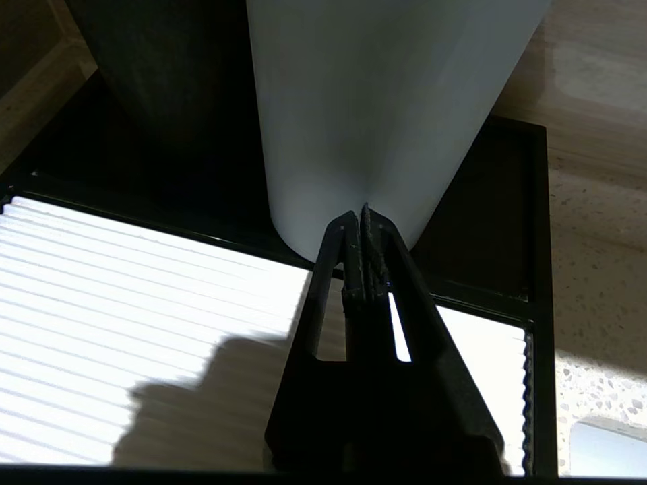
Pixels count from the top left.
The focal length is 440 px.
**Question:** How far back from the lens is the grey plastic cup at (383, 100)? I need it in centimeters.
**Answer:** 10.0 centimeters

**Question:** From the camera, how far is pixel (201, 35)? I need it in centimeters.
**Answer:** 12.8 centimeters

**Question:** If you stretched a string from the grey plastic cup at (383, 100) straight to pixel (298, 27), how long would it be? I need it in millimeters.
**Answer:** 24 millimeters

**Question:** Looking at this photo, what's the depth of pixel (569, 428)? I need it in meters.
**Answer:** 0.199 meters

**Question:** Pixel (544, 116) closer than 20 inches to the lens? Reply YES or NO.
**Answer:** YES

